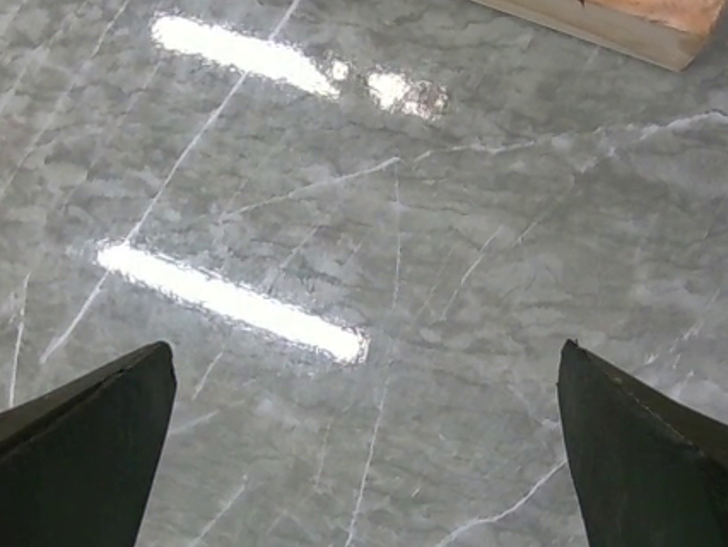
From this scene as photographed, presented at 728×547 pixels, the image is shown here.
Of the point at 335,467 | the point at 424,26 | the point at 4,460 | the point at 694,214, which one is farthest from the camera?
the point at 335,467

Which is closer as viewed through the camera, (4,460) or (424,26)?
(4,460)

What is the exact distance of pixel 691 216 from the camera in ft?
0.890

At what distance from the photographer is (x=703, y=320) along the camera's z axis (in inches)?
10.75

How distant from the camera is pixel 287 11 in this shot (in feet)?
1.031

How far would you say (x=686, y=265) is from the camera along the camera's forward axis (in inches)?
10.76

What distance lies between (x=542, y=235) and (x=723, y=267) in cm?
7.4

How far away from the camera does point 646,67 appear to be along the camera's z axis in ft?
0.892

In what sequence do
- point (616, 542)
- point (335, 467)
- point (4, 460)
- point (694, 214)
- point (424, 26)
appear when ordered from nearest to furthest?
point (4, 460), point (616, 542), point (694, 214), point (424, 26), point (335, 467)

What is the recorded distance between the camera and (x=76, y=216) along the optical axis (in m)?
0.356

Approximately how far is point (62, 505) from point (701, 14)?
22.8 cm

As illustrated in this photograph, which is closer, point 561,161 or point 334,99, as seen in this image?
point 561,161

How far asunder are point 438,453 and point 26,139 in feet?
0.883

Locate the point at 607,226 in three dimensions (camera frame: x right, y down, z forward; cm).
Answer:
(10.3, -2.0, 28.1)

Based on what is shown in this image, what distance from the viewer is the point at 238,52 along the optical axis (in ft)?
1.060

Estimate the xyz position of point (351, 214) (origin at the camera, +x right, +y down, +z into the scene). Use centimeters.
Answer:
(-0.6, -2.7, 31.3)

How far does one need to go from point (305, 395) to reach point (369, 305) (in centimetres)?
5.6

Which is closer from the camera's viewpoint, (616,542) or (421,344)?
(616,542)

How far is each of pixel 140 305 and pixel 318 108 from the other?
137 millimetres

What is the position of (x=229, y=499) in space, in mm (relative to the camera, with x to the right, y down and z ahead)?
(-68, 115, 344)

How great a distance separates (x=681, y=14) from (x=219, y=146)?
0.686ft

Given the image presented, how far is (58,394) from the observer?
0.112m

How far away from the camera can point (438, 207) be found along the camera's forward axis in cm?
30.1
